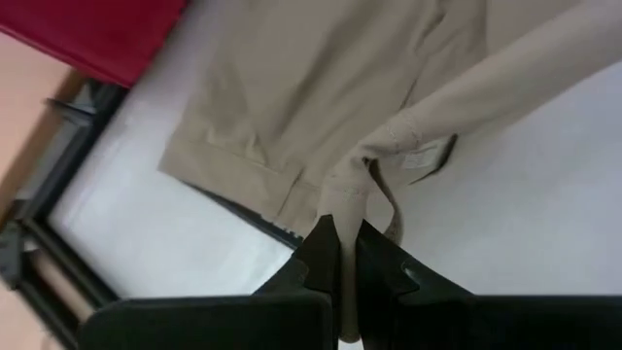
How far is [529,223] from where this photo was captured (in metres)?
0.264

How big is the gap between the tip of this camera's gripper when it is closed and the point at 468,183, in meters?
0.210

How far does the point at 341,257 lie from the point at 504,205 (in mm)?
244

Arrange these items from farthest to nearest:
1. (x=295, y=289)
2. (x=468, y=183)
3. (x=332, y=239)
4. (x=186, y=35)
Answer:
(x=186, y=35) → (x=468, y=183) → (x=332, y=239) → (x=295, y=289)

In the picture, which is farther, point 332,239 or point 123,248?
point 123,248

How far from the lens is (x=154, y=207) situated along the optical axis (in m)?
0.357

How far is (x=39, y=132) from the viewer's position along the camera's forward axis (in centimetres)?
40.5

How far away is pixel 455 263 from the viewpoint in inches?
10.74

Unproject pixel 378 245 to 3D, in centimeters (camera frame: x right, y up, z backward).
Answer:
(1.7, -1.7, -8.1)

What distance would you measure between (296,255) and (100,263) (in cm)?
37.9

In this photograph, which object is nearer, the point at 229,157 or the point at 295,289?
the point at 295,289

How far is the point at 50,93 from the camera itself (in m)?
0.398

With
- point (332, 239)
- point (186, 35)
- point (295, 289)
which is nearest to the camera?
point (295, 289)

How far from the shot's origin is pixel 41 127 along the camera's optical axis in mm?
403

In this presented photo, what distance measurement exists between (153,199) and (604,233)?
430 millimetres

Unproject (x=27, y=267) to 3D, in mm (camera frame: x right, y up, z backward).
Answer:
(-339, -106, -369)

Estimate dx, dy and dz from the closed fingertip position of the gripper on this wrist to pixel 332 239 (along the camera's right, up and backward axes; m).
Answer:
(-0.005, 0.003, 0.025)

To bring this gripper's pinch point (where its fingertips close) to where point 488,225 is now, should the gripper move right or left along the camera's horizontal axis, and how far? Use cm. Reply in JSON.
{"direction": "right", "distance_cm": 14.1}

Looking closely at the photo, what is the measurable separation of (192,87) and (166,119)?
49 millimetres

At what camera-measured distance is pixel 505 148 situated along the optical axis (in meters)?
0.277

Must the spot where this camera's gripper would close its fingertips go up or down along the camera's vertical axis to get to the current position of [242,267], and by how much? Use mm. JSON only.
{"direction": "down", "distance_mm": 73}

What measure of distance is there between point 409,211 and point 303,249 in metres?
0.222

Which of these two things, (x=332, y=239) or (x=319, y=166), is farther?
(x=319, y=166)

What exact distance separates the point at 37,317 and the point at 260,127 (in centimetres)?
32.8

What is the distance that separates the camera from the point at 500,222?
0.269 m

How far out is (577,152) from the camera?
0.263m

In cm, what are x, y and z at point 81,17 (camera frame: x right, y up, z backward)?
(-21.1, 14.6, -28.3)
